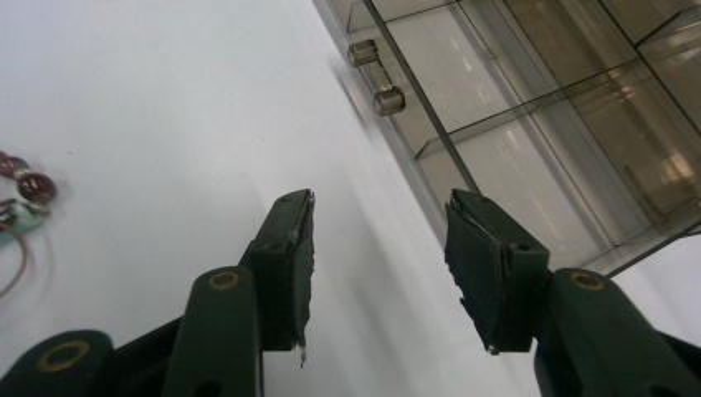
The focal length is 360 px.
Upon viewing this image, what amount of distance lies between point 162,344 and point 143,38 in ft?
0.483

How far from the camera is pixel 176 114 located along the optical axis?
0.490 feet

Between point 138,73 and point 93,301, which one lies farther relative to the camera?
point 138,73

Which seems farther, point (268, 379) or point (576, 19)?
point (576, 19)

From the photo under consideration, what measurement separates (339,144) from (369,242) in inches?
1.75

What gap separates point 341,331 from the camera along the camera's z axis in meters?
0.134

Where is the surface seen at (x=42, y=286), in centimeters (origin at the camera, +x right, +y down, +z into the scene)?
(-10.7, 3.0, 12.4)

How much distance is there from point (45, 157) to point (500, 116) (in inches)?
7.67

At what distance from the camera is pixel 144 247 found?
0.132 metres

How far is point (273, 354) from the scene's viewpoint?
12.9cm

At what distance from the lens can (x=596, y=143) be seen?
178mm

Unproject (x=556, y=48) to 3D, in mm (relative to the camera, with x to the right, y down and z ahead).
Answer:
(113, -82, 193)

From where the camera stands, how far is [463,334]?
0.140m

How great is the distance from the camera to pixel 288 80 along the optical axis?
6.40 inches

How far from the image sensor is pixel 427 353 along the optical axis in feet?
0.447

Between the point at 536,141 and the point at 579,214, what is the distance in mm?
39

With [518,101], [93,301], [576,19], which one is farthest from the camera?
[576,19]
